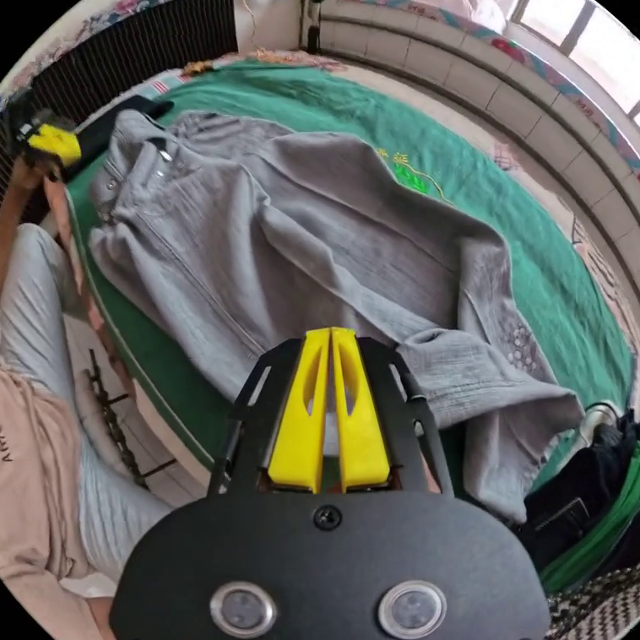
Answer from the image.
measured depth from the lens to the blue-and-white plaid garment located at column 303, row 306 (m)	Blue-and-white plaid garment not found.
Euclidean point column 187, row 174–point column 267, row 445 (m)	0.381
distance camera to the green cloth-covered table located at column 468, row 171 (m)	0.370
